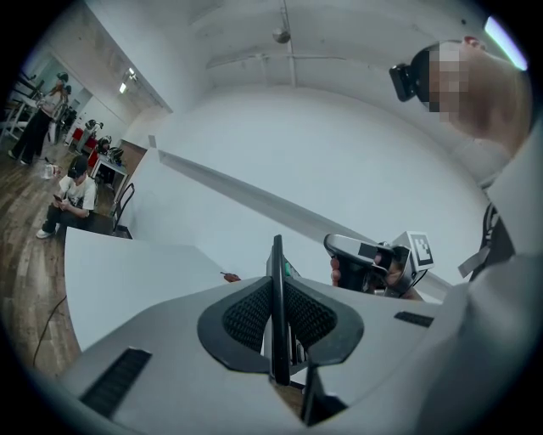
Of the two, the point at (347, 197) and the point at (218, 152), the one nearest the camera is the point at (347, 197).
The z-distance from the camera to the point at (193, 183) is 119.4 centimetres.
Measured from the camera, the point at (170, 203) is 121.5 centimetres away.
